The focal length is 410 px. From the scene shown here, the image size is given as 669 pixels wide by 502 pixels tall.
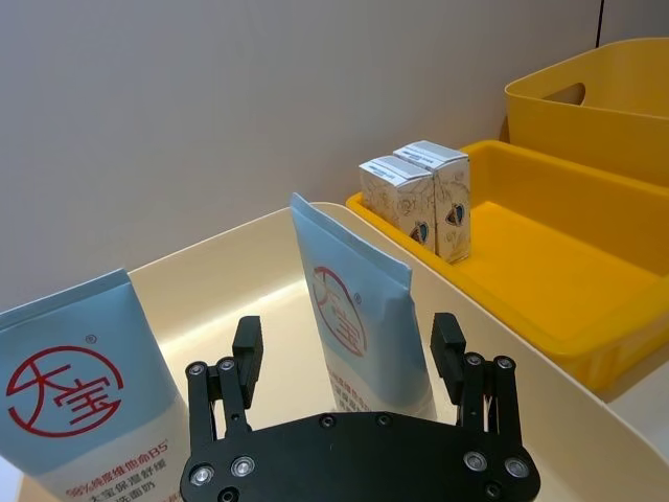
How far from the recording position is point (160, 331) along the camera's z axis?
1.219ft

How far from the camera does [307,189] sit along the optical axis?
0.388 metres

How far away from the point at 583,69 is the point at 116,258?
52.1cm

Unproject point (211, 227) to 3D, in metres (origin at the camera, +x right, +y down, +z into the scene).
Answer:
(-0.108, -0.022, 0.365)

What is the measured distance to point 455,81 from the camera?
0.403m

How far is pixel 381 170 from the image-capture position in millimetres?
346

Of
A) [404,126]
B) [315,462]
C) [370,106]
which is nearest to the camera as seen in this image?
[315,462]

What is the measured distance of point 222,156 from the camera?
342 mm

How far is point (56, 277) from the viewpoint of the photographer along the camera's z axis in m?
0.329

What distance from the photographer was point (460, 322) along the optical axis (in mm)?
252

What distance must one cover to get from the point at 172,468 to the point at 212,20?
0.947ft

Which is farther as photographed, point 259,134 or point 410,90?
point 410,90

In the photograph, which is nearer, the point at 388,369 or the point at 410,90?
the point at 388,369

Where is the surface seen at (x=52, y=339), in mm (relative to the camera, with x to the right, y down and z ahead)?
(-103, 32, 150)

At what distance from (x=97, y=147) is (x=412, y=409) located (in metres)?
0.285

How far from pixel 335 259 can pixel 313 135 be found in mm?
240

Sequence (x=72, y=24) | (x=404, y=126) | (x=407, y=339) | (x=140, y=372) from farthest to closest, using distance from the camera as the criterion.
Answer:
1. (x=404, y=126)
2. (x=72, y=24)
3. (x=140, y=372)
4. (x=407, y=339)

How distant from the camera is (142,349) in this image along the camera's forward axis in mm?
164

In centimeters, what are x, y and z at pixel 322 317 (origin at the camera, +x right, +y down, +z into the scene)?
(-0.5, 2.8, 17.9)

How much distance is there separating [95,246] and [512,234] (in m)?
0.376

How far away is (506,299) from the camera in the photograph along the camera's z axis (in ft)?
1.109

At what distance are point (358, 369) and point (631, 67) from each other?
0.513 m
